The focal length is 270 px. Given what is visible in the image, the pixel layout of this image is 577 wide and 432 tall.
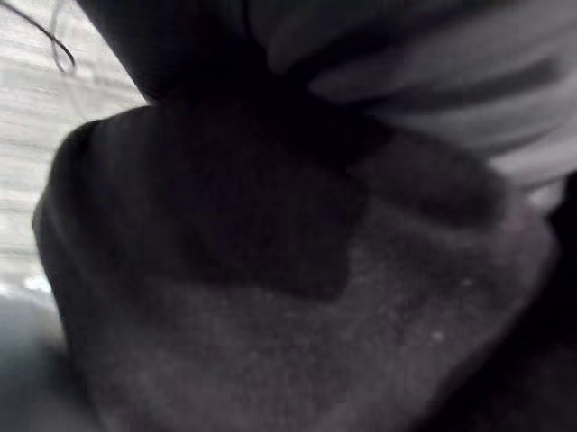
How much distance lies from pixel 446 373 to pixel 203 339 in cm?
5.2

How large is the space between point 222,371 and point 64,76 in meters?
0.675

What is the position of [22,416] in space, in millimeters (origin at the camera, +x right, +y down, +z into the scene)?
(-71, 50, 69)

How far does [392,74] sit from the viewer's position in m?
0.052

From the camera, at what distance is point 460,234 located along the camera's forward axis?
0.057 m

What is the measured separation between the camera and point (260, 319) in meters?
0.062

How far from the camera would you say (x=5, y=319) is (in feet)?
0.404

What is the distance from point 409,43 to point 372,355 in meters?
0.058

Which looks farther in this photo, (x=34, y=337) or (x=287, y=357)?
(x=34, y=337)

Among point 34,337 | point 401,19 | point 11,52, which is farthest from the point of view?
point 11,52

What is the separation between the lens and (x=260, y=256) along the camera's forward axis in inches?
2.53

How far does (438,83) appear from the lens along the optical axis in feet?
0.170

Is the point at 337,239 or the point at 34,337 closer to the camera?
the point at 337,239

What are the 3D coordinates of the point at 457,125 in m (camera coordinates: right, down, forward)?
(0.034, -0.021, 0.057)

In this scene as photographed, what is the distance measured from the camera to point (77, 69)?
1.663 feet

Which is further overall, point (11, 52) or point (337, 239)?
point (11, 52)

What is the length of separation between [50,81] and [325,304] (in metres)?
0.682

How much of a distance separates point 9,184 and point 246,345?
2.015 ft

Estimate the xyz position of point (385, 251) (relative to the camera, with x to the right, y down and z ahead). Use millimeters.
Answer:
(20, 6, 60)

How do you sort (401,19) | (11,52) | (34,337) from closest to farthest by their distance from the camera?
(401,19) < (34,337) < (11,52)

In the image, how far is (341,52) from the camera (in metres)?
0.051

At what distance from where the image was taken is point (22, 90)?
469 millimetres

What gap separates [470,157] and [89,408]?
0.355 feet
